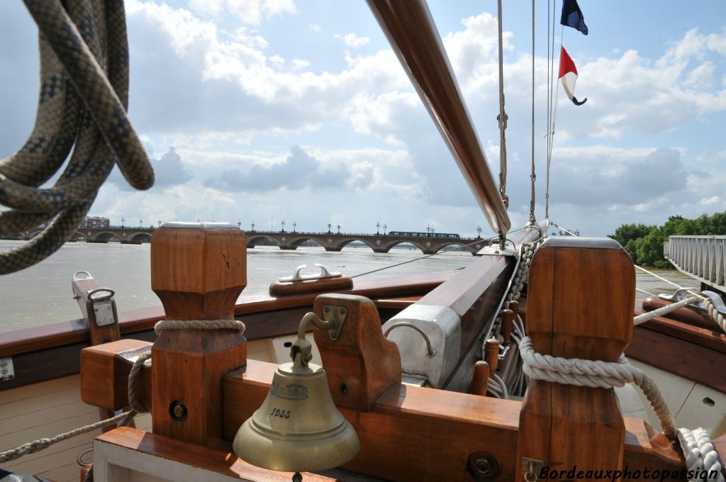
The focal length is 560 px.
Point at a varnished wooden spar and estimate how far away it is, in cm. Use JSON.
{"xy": [470, 311], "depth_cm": 242.6}
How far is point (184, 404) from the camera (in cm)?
156.4
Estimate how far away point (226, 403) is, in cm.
160.8
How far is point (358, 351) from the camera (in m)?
1.412
